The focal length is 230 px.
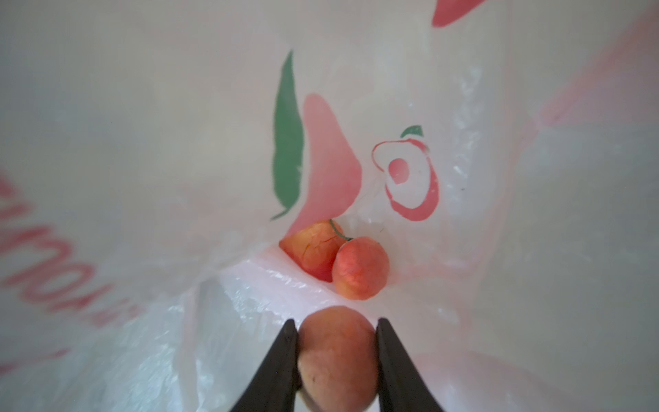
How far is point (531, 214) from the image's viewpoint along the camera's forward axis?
0.179 metres

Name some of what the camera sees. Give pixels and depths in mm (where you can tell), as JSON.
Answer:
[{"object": "stemmed ball", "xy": [359, 267]}, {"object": "round pinkish-orange fruit", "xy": [336, 356], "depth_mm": 77}]

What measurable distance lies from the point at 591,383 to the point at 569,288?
5.0cm

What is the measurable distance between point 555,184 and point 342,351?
202mm

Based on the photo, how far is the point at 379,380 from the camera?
0.081 metres

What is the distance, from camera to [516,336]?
16.0cm

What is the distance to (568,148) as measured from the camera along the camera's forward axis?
0.180m

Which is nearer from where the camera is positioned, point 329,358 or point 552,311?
point 329,358

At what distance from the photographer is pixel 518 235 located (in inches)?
7.02

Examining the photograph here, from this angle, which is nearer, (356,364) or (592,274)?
(356,364)

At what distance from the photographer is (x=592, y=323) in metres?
0.144

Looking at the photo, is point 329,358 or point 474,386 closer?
point 329,358

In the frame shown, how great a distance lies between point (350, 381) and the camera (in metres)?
0.076

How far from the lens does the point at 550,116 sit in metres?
0.193

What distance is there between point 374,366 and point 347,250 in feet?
0.443

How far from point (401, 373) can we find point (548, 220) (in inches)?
7.01

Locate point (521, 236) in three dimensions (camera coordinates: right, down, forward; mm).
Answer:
(142, 26, 177)

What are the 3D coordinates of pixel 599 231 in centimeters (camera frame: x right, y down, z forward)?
(17.9, 2.0, 15.6)
